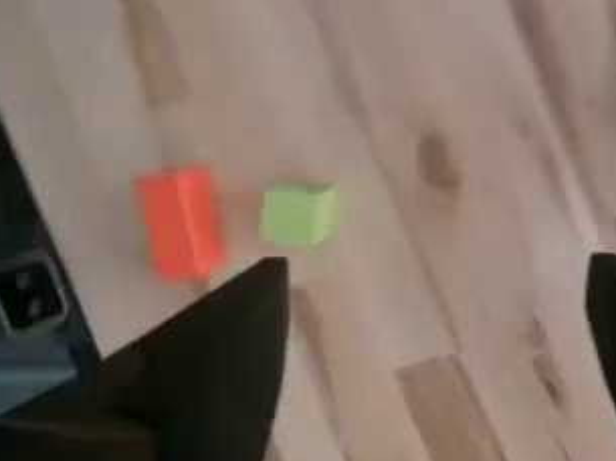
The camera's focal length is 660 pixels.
Does hugging the left side of the frame give less or more clearance from the red-orange cube at [176, 195] than hugging the right side? Answer: less
After rotating the frame by 180°, which direction from the red-orange cube at [176, 195], left or right, would you look to find the lime green bar at [297, 219]? Answer: left
